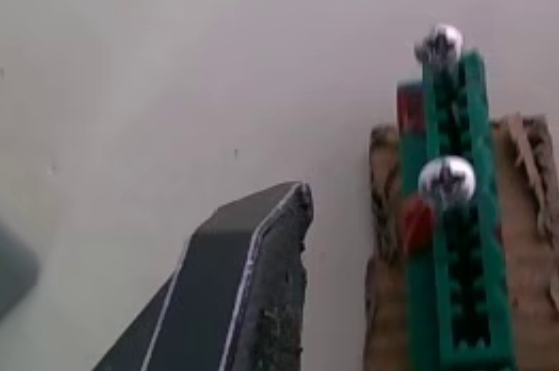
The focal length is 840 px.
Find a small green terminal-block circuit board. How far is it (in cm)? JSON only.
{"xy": [461, 348], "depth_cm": 10.3}
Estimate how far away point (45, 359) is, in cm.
12.4
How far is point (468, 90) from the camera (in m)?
0.119
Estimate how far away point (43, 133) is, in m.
0.142
